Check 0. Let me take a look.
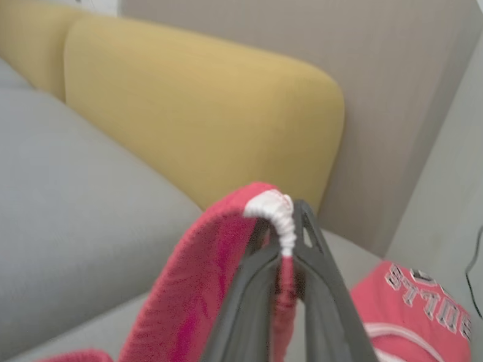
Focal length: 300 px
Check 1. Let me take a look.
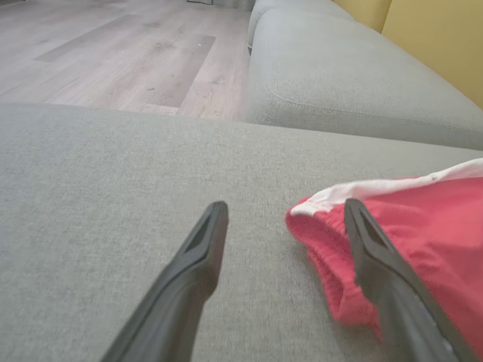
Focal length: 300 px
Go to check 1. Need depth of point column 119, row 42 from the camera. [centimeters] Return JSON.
{"result_cm": 186.3}
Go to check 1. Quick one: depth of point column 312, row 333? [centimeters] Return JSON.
{"result_cm": 16.8}
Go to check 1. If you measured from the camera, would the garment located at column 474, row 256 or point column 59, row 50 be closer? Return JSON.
{"result": "garment located at column 474, row 256"}
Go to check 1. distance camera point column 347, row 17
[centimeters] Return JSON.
{"result_cm": 154.3}
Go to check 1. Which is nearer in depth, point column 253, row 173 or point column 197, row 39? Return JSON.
{"result": "point column 253, row 173"}
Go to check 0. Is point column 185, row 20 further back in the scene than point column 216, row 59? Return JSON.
{"result": true}
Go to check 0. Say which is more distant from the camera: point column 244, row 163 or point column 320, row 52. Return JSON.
{"result": "point column 320, row 52"}
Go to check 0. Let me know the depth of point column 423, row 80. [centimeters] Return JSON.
{"result_cm": 63.5}
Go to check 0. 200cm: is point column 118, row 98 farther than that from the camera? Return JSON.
{"result": false}
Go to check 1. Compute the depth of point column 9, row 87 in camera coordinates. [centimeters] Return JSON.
{"result_cm": 125.5}
